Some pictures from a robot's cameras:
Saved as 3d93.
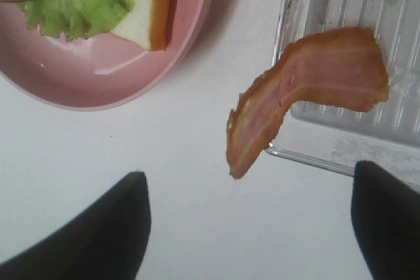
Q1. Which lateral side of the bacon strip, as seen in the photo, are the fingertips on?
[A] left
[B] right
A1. [A]

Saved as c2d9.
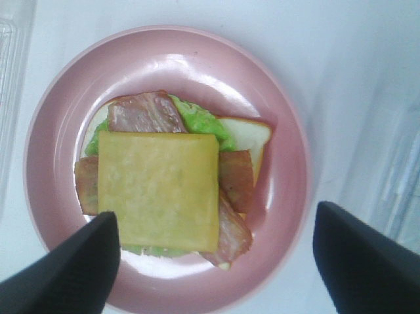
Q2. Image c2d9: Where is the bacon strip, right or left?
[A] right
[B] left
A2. [B]

